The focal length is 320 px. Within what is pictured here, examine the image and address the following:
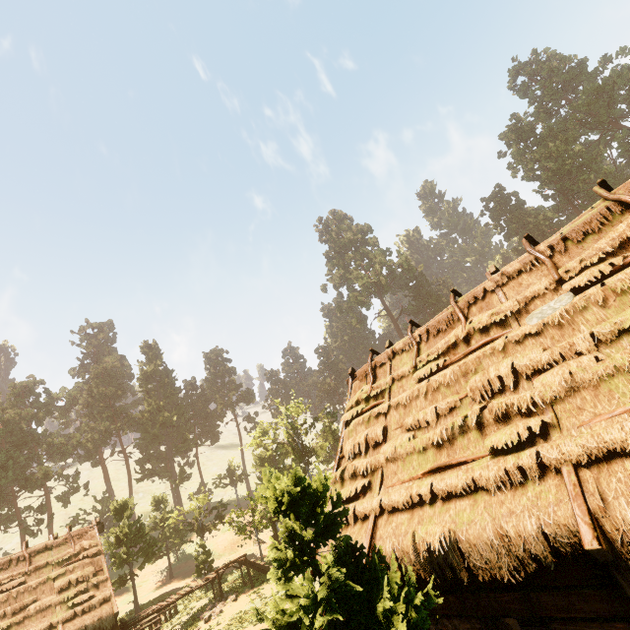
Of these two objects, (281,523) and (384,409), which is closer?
(384,409)

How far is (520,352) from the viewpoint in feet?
20.8

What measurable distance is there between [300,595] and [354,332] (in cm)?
6840

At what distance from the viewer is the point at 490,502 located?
5090 mm

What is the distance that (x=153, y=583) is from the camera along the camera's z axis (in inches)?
1394

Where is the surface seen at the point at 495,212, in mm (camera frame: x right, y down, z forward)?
(34980, -19920, 61000)

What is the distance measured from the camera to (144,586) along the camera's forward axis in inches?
1393

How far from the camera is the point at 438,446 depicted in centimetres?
670

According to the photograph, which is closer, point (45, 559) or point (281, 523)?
point (45, 559)

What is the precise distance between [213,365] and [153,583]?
36.0m

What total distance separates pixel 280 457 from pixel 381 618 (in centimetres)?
4394

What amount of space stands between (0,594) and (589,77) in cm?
8981

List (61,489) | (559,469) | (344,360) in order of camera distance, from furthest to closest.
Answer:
(61,489) > (344,360) > (559,469)

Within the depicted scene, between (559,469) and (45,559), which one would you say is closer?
(559,469)

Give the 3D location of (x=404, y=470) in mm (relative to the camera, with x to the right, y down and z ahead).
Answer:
(2026, 3526, 7164)

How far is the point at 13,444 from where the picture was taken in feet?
131

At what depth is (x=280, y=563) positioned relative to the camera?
4242 mm

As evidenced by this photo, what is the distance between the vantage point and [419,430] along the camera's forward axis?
7.52 meters

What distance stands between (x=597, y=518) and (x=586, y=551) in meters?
0.83

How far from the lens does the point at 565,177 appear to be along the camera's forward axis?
5528 centimetres

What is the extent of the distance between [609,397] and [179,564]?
49231 millimetres

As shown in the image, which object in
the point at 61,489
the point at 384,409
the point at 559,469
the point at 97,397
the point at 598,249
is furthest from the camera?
the point at 61,489

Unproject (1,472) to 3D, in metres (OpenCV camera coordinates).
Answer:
(-35.96, 18.01, 36.12)
